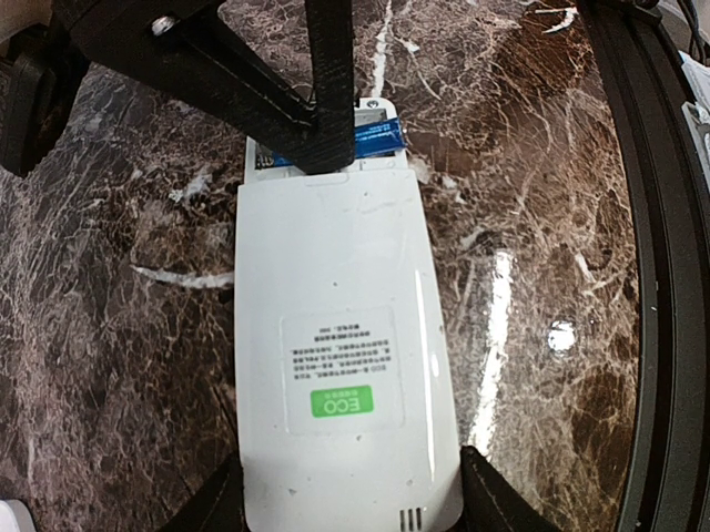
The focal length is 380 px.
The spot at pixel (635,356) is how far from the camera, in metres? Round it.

0.10 m

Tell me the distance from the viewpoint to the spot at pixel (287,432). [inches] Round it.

3 in

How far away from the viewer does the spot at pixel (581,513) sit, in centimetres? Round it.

9 cm

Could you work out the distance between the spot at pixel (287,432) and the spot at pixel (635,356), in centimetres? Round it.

12 cm

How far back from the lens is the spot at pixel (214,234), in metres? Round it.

0.12 m

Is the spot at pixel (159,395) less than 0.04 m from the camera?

No

